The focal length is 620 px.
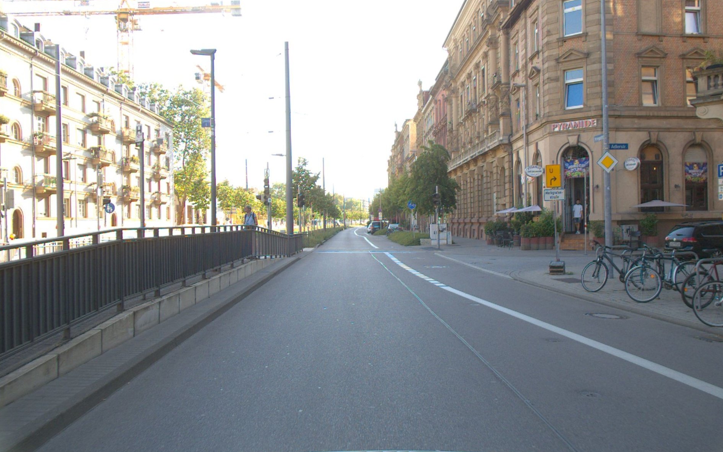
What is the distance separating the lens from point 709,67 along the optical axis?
56.3ft

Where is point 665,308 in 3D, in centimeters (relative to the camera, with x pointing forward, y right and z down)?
(1099, 541, 140)

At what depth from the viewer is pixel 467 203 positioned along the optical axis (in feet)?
185

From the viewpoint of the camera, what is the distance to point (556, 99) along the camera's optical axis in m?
31.3

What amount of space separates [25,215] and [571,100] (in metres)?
40.8

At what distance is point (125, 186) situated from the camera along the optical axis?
225 feet

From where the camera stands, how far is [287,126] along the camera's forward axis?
29.9m

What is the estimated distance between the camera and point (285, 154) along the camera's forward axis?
29.9 metres

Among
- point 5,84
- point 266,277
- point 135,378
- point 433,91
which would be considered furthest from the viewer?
point 433,91

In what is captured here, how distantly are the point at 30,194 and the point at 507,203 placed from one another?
36.7 metres

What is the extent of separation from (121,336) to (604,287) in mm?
10632

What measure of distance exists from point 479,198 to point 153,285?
142 ft

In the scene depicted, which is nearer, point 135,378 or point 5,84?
point 135,378

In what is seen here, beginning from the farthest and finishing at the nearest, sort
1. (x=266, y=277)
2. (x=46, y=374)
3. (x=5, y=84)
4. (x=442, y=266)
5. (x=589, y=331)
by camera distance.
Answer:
(x=5, y=84)
(x=442, y=266)
(x=266, y=277)
(x=589, y=331)
(x=46, y=374)

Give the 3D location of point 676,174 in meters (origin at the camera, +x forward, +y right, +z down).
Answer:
(30.76, 15.73, -2.46)

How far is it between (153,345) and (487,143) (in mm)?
39305

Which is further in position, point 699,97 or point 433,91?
point 433,91

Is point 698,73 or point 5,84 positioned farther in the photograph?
point 5,84

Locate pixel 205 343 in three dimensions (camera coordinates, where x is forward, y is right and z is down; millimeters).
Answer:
(7759, -1945, 1401)

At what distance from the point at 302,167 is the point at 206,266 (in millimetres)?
34982

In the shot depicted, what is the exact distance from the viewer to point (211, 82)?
13495 mm

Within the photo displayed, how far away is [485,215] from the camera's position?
47386 millimetres

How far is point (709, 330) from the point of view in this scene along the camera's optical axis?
9.28 meters
